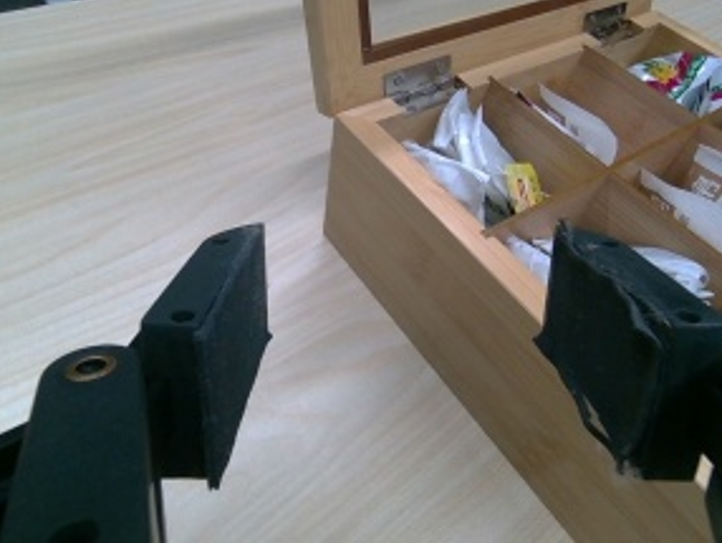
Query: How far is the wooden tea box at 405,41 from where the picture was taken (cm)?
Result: ~23.4 cm
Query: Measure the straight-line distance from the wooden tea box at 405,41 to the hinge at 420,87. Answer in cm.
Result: ~2.0 cm
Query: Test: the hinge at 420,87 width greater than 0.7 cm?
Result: yes
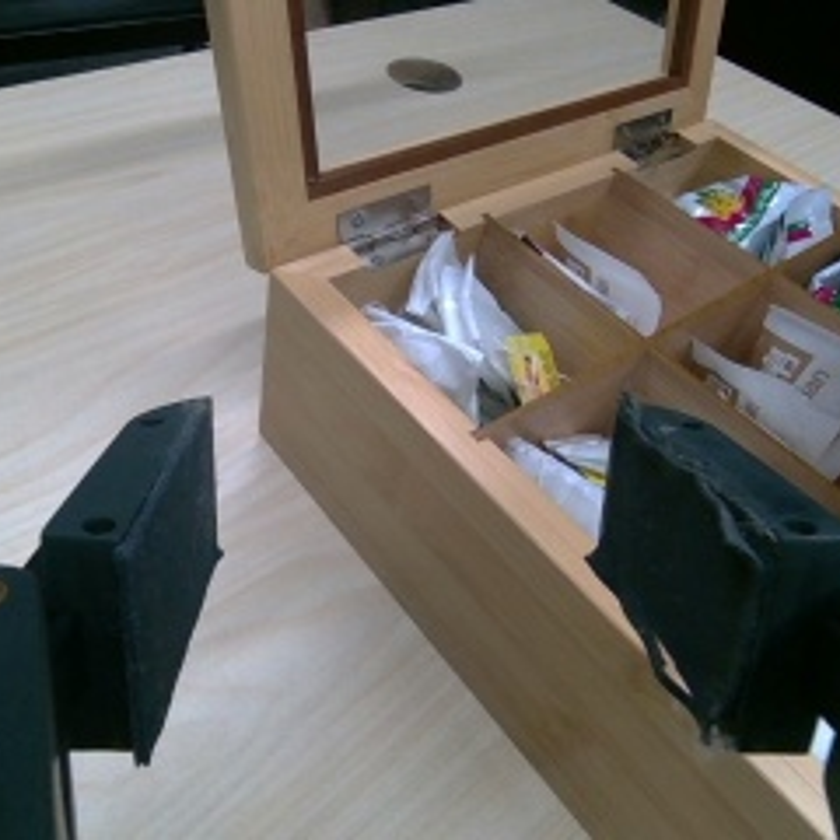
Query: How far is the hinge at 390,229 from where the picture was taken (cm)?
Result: ~24.3 cm
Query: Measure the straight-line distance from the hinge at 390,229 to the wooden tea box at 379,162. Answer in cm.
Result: ~2.1 cm
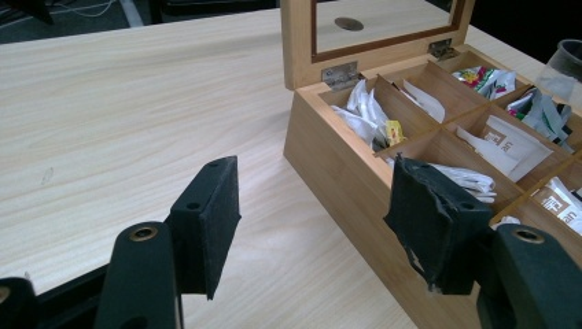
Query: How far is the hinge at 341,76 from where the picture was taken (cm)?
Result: ~24.5 cm
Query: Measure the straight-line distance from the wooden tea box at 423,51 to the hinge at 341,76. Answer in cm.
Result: ~10.7 cm
